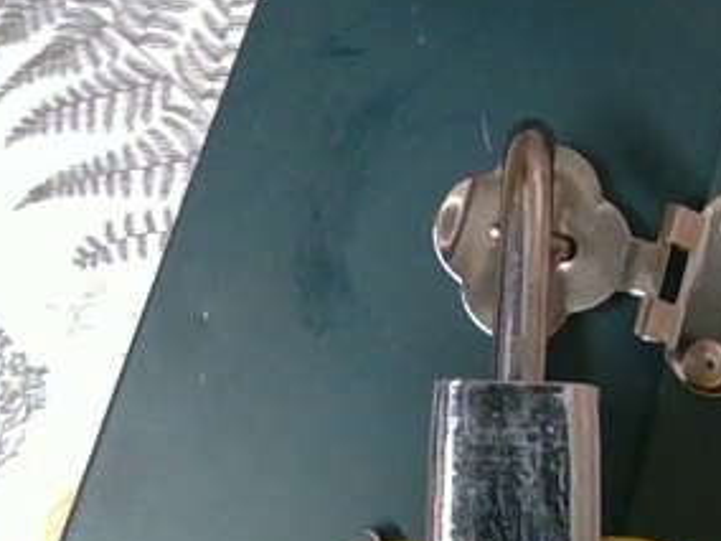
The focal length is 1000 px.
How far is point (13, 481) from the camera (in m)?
0.237
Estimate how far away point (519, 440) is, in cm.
8.4
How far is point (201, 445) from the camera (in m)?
0.114
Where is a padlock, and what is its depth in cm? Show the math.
Position in the image: (511, 516)
Endpoints: (432, 420), (597, 420)
Size in the image = 597 - 432 = 165 px
Real size ≈ 1.4 cm
Depth = focal length · real size / size in the image = 1000 · 1.4 / 165 = 8.5 cm
